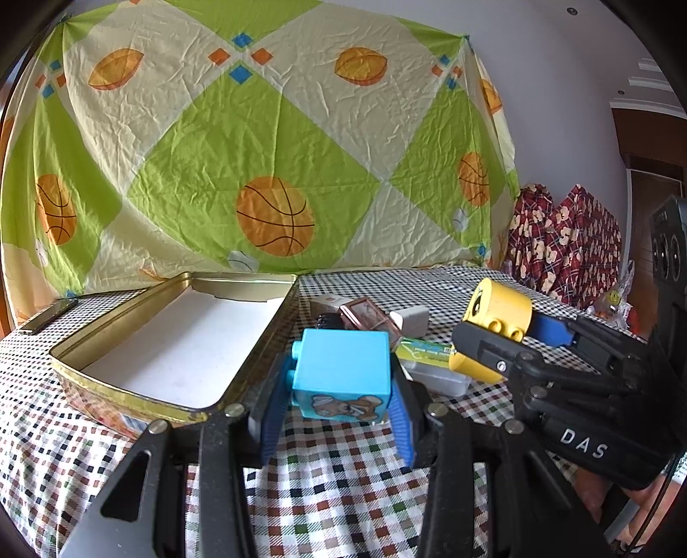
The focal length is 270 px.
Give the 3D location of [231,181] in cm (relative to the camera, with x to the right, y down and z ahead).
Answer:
(-20.6, -18.4, 43.4)

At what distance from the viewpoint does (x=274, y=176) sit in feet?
1.518

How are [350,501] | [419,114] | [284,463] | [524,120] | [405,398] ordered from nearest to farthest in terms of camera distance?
[405,398]
[350,501]
[284,463]
[419,114]
[524,120]

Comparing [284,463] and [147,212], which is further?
[147,212]

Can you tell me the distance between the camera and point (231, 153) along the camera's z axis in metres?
0.418

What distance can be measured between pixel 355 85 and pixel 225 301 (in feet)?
1.708

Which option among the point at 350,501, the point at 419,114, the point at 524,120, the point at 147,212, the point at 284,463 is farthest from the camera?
the point at 524,120

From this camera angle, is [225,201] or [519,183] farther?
[519,183]

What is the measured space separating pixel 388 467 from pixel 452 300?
1.207 ft

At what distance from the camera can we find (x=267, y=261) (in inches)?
20.18

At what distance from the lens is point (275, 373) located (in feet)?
0.314

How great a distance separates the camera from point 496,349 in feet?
0.358

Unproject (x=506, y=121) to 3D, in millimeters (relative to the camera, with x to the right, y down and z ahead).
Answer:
(513, -503, 601)

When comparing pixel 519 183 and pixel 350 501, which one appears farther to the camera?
pixel 519 183

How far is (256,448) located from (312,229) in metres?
0.482

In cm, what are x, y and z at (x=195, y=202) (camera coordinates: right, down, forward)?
(-27.3, -14.5, 41.9)

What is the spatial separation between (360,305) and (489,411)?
6.83 inches

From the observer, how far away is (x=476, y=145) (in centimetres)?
62.5

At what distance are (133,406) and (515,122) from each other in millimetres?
1125

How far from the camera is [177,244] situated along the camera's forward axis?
17.33 inches

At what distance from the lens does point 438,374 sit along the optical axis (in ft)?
0.647

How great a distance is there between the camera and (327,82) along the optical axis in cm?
44.7

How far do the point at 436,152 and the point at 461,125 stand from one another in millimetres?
147
